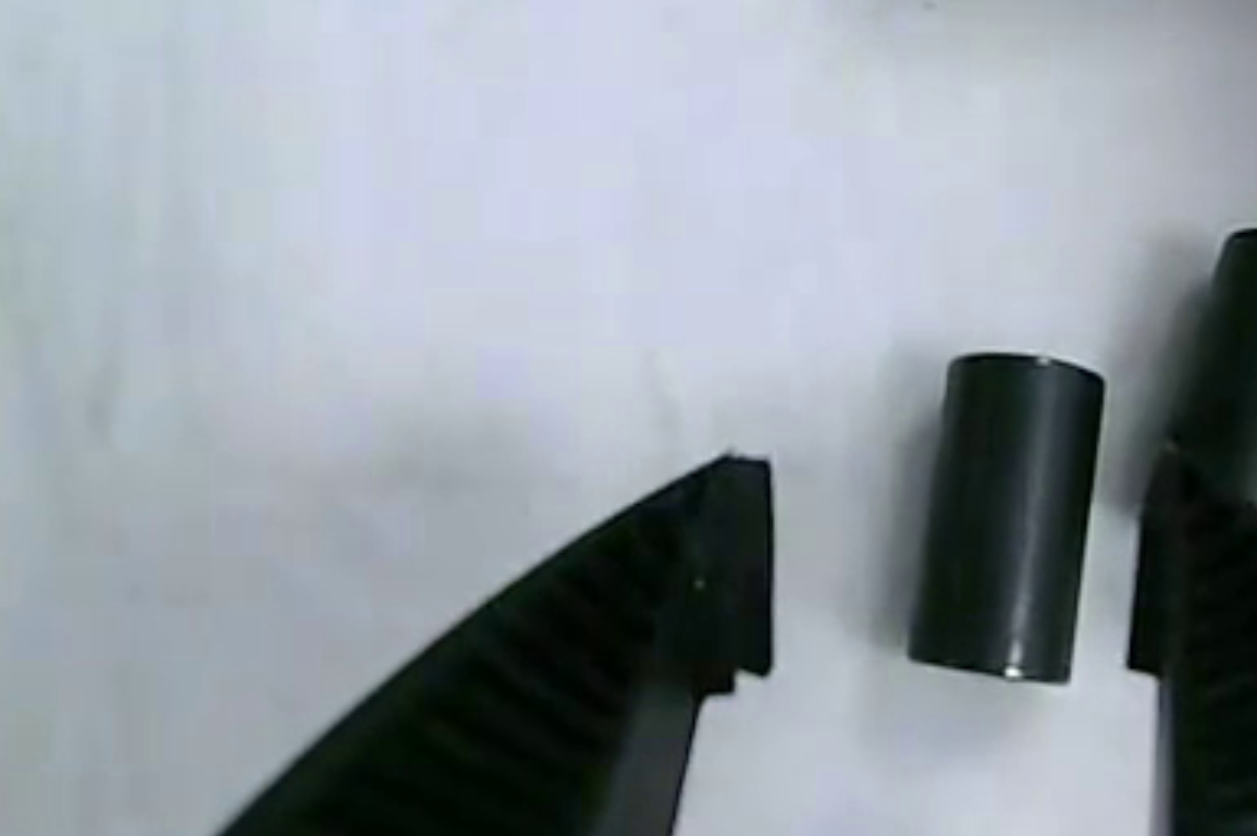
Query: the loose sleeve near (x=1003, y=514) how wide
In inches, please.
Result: Roughly 0.7 inches.
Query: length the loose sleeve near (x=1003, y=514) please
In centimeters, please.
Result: Probably 3.3 centimeters.
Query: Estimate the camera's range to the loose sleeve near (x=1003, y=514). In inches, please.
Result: 6.1 inches, roughly.
